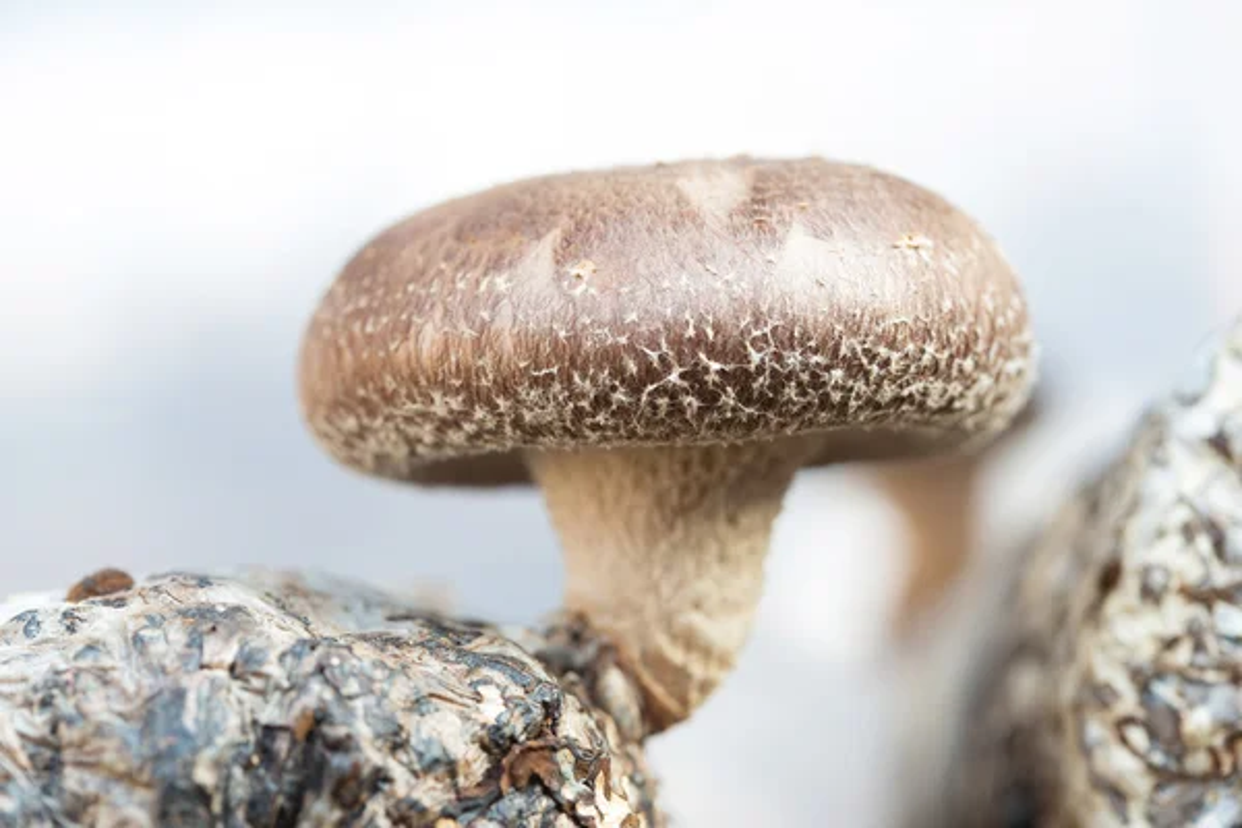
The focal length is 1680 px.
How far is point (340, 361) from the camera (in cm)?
13.3
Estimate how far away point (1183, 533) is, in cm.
15.3
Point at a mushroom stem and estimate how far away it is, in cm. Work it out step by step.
Position in the image: (669, 553)
Edges: (663, 729), (671, 448)
Size in pixels = sqrt((671 - 663)**2 + (729 - 448)**2) = 281 px
True size ~ 2.5 cm
Distance = focal length * true size / size in pixels = 1680 * 2.5 / 281 = 14.9 cm
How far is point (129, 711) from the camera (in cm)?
11.6
